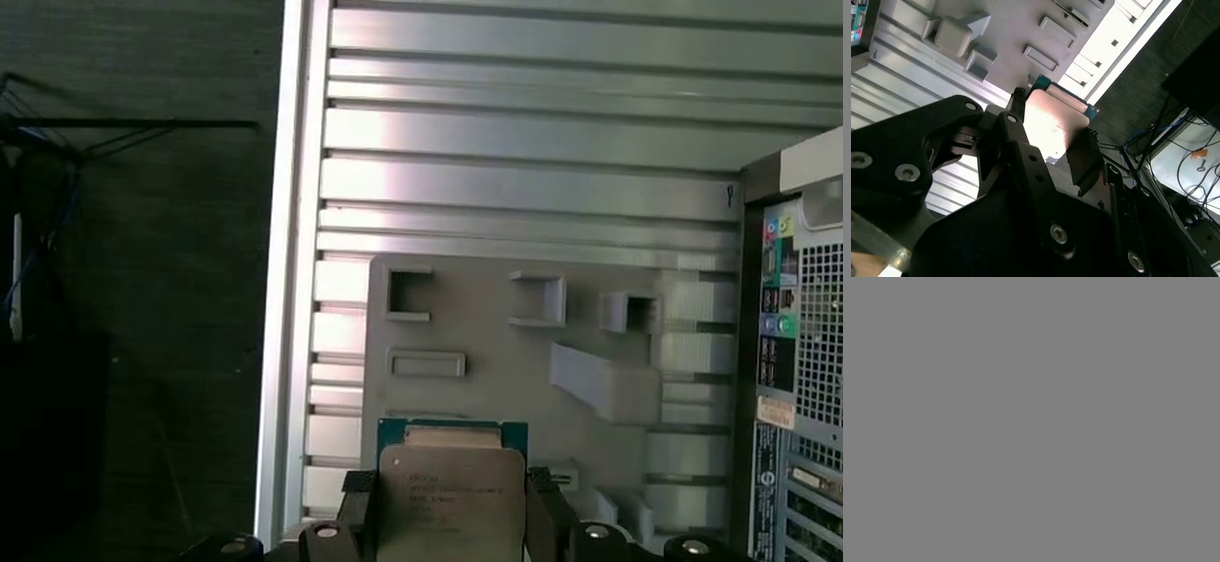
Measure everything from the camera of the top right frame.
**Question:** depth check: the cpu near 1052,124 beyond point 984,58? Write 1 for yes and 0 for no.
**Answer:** 0

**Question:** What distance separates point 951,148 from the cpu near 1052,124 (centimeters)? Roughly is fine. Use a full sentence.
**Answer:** Measured in 3D, the distance from point 951,148 to the cpu near 1052,124 is 7 cm.

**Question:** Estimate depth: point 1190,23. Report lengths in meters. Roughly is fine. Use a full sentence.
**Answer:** Relative to the camera, point 1190,23 sits at a depth of 1.09 m.

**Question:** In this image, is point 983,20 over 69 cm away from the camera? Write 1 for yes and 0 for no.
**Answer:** 0

